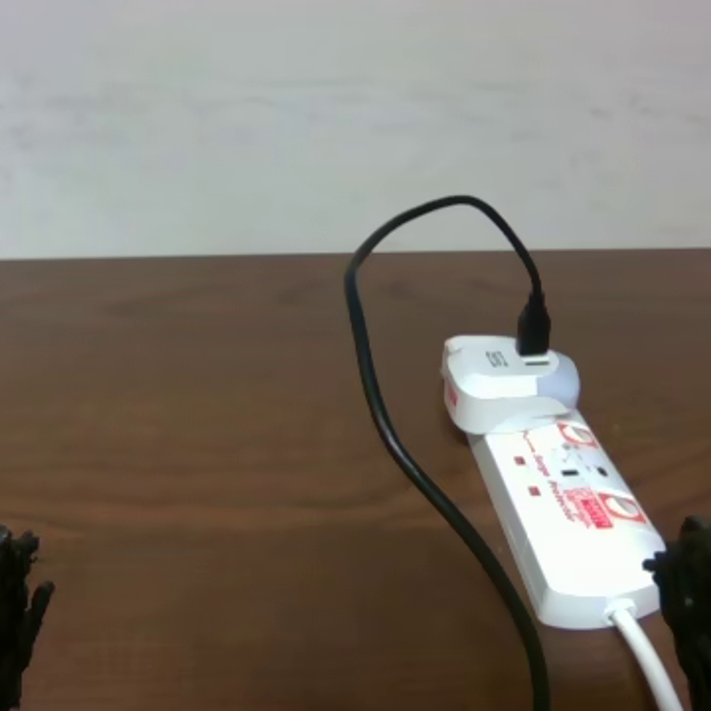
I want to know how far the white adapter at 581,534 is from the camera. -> Estimated at 28.7 centimetres.
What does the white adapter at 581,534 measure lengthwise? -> That's around 15.0 centimetres.
